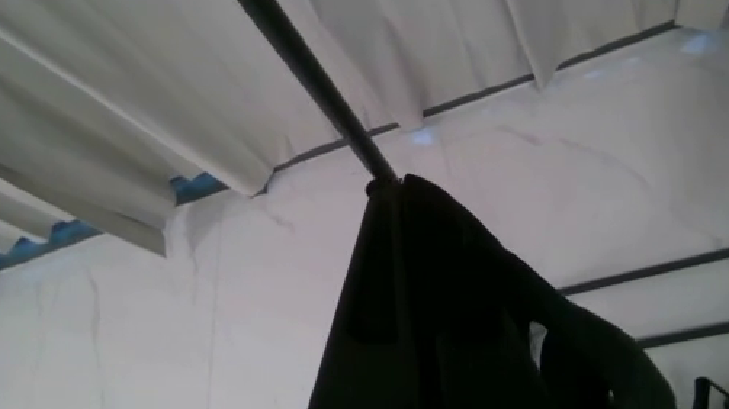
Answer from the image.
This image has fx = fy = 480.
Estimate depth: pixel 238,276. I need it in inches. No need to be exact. Approximately 57 inches.
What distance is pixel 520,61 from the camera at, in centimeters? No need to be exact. Close to 128 centimeters.
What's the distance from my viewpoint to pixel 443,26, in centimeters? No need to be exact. It's 120 centimeters away.
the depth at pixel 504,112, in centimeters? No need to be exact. 131 centimeters from the camera.
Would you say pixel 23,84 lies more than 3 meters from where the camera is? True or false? False.
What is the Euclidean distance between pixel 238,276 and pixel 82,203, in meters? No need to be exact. Estimated: 0.50 meters.
